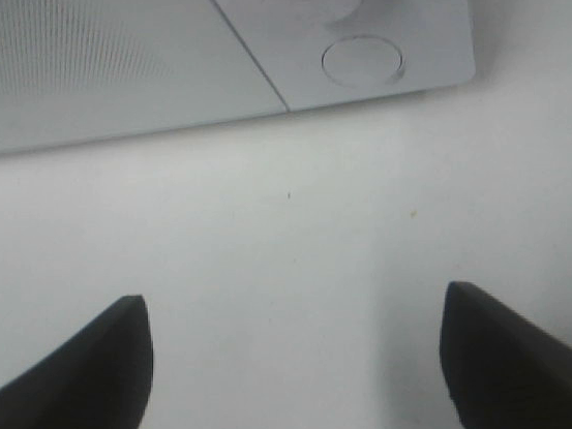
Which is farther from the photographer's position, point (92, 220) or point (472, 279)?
point (92, 220)

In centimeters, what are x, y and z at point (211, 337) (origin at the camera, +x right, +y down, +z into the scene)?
(-3.4, 5.6, 23.9)

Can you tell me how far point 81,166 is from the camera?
1.007ft

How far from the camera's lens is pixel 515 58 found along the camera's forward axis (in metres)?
0.25

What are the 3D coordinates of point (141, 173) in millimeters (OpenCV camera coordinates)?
(-82, -23, 291)

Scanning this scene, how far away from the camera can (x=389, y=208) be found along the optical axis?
0.24 meters

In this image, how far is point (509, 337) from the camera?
0.10 m

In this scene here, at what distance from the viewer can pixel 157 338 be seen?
24.7 cm

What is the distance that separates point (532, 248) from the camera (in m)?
0.21

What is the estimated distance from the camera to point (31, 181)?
0.32 m

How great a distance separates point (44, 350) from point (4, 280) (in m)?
0.24

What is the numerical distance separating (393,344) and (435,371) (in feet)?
0.32

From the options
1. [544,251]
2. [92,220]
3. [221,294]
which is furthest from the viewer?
[92,220]

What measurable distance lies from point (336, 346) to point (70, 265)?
153mm

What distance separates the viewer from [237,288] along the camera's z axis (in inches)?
9.66

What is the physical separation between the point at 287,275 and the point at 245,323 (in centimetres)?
2.8

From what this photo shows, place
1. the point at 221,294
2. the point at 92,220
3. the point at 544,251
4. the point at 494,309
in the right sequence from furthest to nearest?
the point at 92,220
the point at 221,294
the point at 544,251
the point at 494,309

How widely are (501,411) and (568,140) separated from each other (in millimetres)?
172

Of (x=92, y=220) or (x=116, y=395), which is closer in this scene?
(x=116, y=395)

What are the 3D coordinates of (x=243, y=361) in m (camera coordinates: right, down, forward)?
(-0.019, 0.064, 0.231)

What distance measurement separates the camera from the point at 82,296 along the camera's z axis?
0.27 meters
